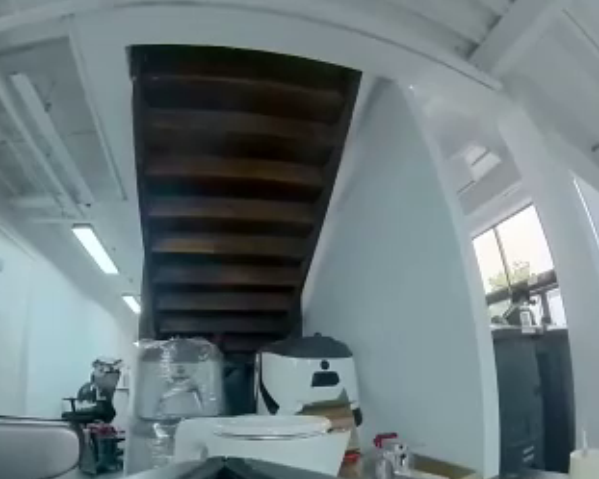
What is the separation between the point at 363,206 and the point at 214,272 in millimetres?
1203

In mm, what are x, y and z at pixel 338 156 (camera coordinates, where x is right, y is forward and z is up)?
(254, 1977, 537)

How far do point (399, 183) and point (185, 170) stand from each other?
124.3cm

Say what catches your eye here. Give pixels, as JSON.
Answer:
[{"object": "kettle", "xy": [260, 441]}]

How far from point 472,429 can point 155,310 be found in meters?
2.331

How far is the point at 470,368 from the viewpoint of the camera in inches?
40.90

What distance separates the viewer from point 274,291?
2590 mm

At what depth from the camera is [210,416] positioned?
1.270 metres

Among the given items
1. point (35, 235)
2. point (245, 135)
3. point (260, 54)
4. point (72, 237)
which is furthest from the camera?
point (72, 237)

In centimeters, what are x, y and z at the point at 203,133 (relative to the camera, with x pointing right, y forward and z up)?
(-54.9, 172.1, 66.0)

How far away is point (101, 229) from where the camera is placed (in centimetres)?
291.9

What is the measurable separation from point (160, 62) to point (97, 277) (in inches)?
144.10

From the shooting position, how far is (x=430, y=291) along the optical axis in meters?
1.324

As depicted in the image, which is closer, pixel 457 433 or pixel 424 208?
pixel 457 433

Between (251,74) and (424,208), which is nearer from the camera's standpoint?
(424,208)

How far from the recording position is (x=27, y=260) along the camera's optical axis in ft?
7.030

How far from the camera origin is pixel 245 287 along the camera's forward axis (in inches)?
95.03

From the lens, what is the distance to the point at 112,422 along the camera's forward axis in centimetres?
263.5
